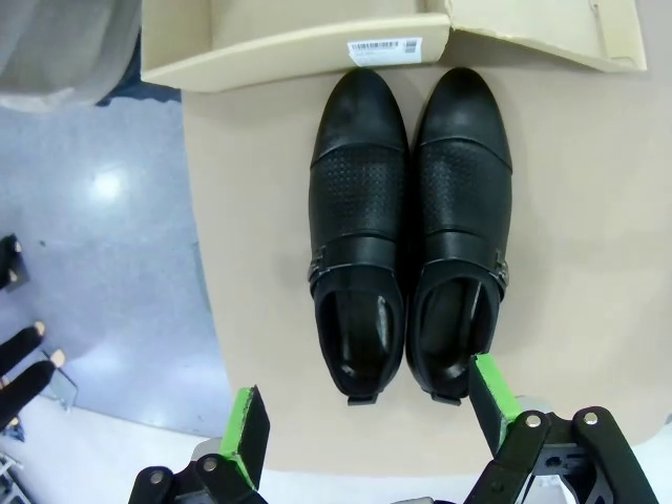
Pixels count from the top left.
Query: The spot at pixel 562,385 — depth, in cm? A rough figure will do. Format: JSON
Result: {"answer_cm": 37}
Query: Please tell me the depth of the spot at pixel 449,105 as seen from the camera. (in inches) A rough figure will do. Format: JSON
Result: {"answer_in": 11}
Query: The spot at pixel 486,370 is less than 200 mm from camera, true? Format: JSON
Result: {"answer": true}
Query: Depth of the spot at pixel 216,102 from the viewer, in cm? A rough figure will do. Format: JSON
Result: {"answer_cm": 33}
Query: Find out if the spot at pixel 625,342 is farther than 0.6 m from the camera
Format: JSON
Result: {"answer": false}
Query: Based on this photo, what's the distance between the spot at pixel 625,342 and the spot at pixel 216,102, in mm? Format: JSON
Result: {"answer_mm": 506}
